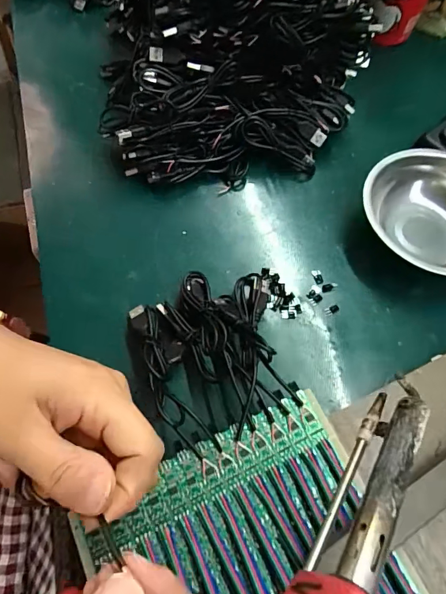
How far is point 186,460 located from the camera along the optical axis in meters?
0.252

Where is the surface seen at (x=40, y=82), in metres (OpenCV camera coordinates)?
(-0.254, -0.298, 0.552)

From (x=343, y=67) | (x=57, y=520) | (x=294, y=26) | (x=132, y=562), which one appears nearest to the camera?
(x=132, y=562)

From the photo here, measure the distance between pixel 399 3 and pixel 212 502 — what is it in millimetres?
538

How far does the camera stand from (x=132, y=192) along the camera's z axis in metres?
0.390

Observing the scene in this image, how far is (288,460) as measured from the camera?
0.841 ft

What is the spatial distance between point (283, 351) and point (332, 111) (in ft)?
0.801

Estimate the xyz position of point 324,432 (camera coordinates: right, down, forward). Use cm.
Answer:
(6.5, 8.7, 26.4)

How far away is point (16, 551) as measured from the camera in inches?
9.48

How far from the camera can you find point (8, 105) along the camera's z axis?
4.592 feet

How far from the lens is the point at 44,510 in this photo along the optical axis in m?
0.301

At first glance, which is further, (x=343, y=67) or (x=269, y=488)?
(x=343, y=67)

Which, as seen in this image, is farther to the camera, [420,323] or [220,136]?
[220,136]

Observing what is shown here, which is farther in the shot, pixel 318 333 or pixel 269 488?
pixel 318 333

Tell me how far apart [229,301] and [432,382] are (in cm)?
15.6

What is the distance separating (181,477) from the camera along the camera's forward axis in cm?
24.8

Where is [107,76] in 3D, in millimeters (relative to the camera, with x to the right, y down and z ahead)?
(-128, -243, 440)

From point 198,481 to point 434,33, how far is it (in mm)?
604

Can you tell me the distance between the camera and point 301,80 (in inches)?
15.44

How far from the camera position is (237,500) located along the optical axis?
245 mm

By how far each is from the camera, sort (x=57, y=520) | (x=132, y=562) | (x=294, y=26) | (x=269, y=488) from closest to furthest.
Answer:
(x=132, y=562)
(x=269, y=488)
(x=57, y=520)
(x=294, y=26)

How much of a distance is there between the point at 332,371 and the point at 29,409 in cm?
22.1

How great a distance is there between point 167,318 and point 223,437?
0.100m
